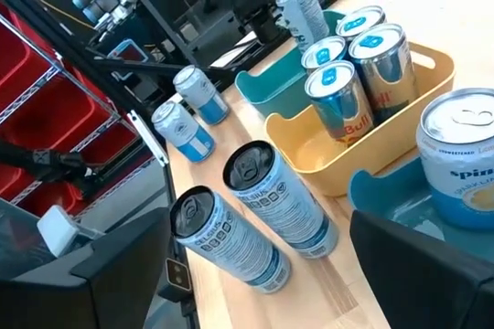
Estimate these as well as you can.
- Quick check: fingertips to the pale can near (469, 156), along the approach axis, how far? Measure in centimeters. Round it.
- I'd say 9 cm.
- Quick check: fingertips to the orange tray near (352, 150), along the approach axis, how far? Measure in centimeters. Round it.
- I'd say 20 cm.
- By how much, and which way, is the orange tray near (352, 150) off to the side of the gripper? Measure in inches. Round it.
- For the orange tray near (352, 150): 4 in to the right.
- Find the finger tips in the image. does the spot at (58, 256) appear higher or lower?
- In the image, the spot at (58, 256) appears lower than the finger tips.
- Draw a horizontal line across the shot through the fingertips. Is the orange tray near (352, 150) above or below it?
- In the shot, the orange tray near (352, 150) is above the fingertips.
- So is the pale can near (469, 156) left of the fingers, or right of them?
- Going by the photo, right.
